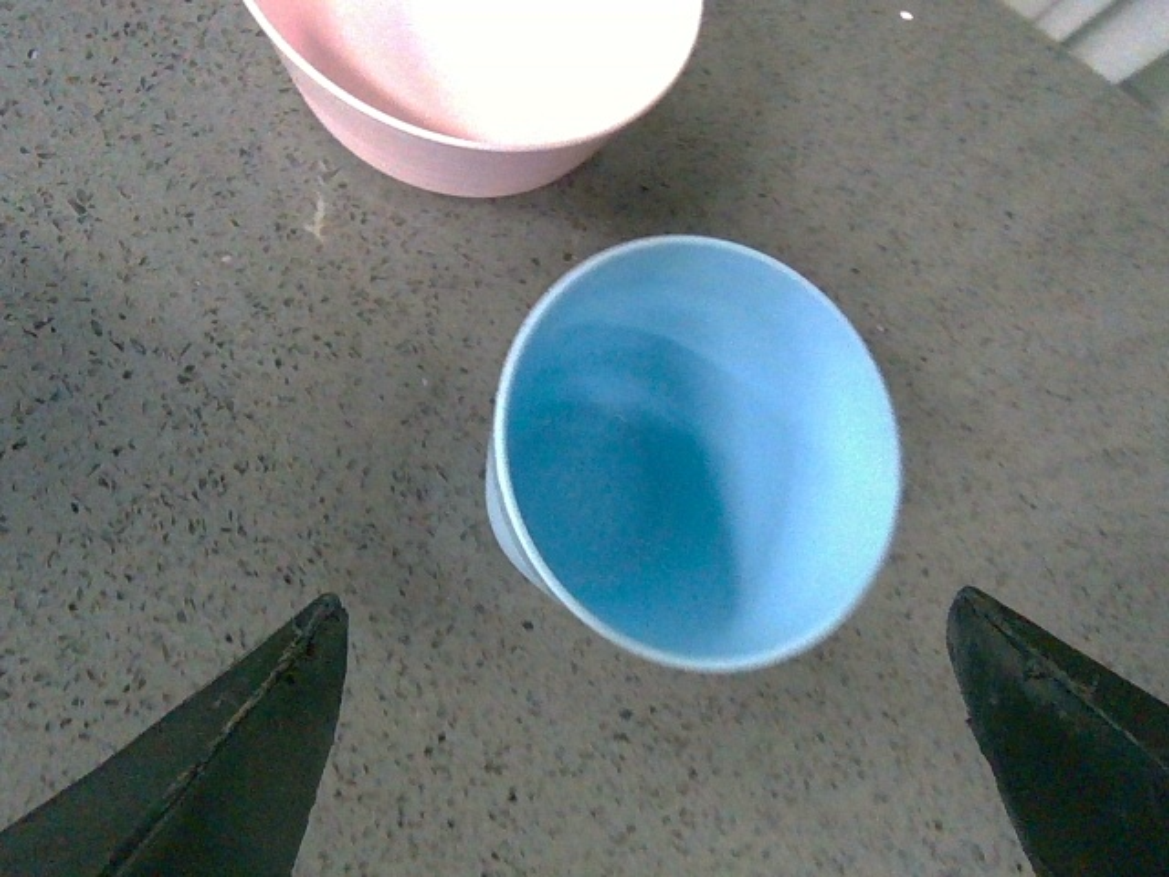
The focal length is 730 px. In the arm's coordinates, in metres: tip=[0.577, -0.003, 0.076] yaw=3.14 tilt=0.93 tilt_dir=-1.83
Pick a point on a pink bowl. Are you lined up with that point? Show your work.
Pink bowl: pixel (477, 99)
Spot straight below the gripper: (607, 621)
Error right in the picture: about -0.018 m
Error up in the picture: about 0.156 m
Picture right, in the arm's axes = (cos(yaw), sin(yaw)) = (cos(3.14), sin(3.14)) = (-1.000, 0.002)
Picture up, in the arm's axes = (-sin(yaw), cos(yaw)) = (-0.002, -1.000)
Move = error right * picture right + error up * picture up = -0.018 * (-1.000, 0.002) + 0.156 * (-0.002, -1.000) = (0.018, -0.156) m
Goal = tip + move = (0.577, -0.003) + (0.018, -0.156) = (0.595, -0.159) m
Distance to move = sqrt(0.018^2 + (-0.156)^2) = 0.157 m
Lined up (within 0.02 m)? 0.157 >= 0.02, so no
